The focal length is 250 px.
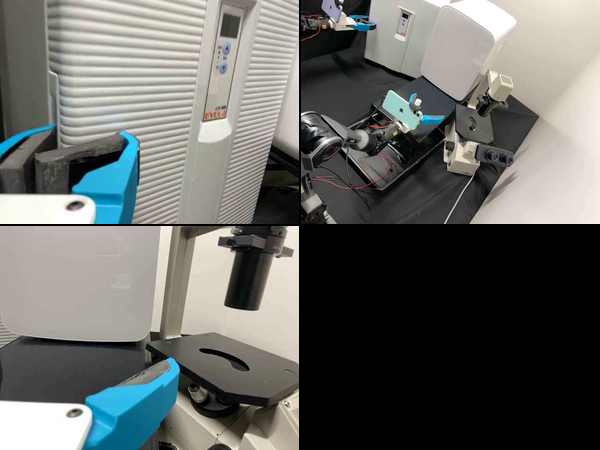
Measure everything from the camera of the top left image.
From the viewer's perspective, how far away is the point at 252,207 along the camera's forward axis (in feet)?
1.433

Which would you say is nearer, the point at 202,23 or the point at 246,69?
the point at 202,23

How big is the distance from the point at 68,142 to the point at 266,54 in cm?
26.3

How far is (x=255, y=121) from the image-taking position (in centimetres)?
35.0

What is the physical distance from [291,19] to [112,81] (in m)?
0.269

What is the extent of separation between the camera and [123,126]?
212mm

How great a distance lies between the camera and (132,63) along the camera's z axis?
0.655ft

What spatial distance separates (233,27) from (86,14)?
0.163m

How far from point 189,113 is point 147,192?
0.298 feet

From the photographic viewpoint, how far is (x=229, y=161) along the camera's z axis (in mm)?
332

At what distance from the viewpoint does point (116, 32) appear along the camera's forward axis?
0.185 m

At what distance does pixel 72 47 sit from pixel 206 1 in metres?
0.131

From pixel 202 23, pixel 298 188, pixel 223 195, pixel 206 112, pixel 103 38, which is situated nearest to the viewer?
pixel 103 38

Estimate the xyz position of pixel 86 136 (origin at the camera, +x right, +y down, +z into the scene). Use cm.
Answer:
(-4.9, 1.9, 19.6)

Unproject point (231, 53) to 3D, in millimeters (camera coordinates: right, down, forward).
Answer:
(90, -64, 275)

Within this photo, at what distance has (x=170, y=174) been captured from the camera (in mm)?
265

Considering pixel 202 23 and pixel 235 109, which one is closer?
pixel 202 23

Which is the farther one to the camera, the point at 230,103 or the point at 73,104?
the point at 230,103

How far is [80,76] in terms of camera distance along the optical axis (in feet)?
0.594

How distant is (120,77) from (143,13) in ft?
0.170

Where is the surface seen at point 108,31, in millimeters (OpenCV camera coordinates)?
(-30, -58, 181)

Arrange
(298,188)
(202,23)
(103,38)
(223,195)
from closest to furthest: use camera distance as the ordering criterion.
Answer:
(103,38) → (202,23) → (223,195) → (298,188)

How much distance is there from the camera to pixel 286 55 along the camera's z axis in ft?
1.160
